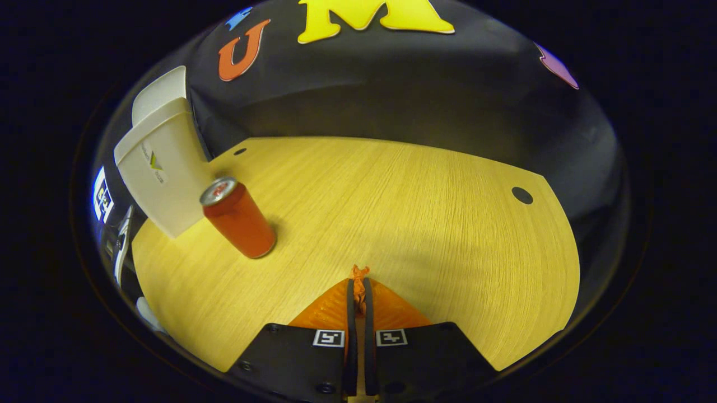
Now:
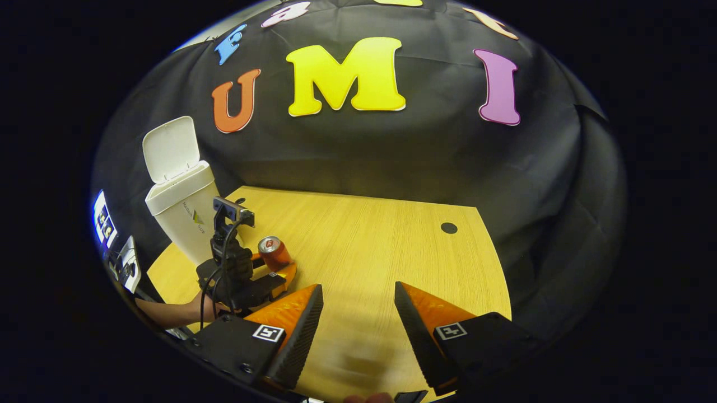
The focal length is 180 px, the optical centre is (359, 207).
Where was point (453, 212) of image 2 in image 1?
[522, 175]
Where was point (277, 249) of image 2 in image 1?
[227, 197]
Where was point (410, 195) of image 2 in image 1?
[466, 144]
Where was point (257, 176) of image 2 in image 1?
[265, 123]
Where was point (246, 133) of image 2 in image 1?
[249, 74]
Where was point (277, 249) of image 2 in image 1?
[227, 198]
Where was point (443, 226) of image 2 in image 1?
[515, 191]
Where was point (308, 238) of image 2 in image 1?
[310, 190]
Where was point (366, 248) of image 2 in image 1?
[404, 210]
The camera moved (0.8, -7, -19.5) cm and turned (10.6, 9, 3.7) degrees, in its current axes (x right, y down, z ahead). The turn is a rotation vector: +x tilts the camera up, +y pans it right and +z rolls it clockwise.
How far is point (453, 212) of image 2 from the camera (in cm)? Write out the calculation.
In image 1: (522, 175)
Lens distortion: too large to triangulate
Depth by eye ≈ 56.4 cm
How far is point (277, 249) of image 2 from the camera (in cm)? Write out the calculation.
In image 1: (227, 198)
Lens distortion: too large to triangulate
Depth by eye ≈ 31.3 cm
